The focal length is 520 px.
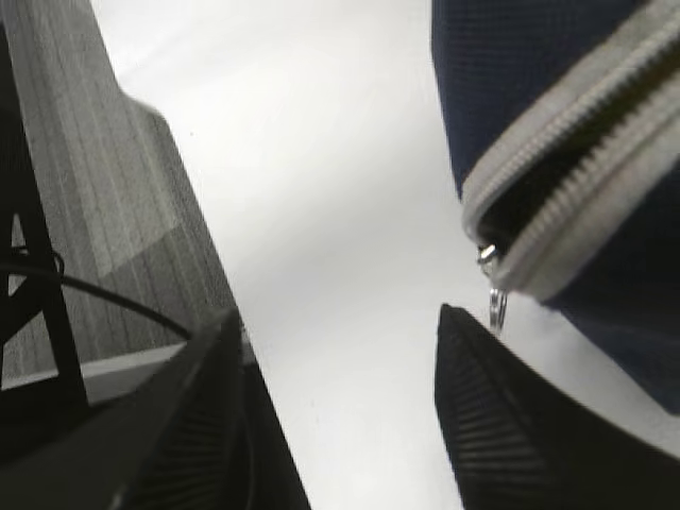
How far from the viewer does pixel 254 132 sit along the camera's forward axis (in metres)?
0.322

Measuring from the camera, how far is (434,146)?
276 mm

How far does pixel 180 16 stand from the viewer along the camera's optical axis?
37.8cm

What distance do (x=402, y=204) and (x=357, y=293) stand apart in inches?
2.05

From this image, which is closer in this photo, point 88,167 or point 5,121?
point 5,121

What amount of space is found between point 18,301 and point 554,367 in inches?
16.13

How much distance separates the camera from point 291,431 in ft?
0.837

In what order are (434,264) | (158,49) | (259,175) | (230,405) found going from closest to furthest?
1. (230,405)
2. (434,264)
3. (259,175)
4. (158,49)

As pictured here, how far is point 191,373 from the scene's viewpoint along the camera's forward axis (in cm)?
8.8

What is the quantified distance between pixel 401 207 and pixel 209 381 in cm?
19.2

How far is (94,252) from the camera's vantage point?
1347 millimetres

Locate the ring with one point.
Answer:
(496, 308)

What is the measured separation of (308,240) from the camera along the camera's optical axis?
0.936ft

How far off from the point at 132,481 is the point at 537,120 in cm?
7.8

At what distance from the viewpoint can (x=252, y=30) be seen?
13.73 inches

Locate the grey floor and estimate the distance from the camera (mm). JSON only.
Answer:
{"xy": [118, 181], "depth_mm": 1389}

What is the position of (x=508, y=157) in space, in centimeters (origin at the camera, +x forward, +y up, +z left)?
(9.0, 1.3, -2.9)

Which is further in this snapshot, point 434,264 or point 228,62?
point 228,62

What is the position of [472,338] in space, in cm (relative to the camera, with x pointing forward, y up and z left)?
(10.0, -2.0, -2.5)
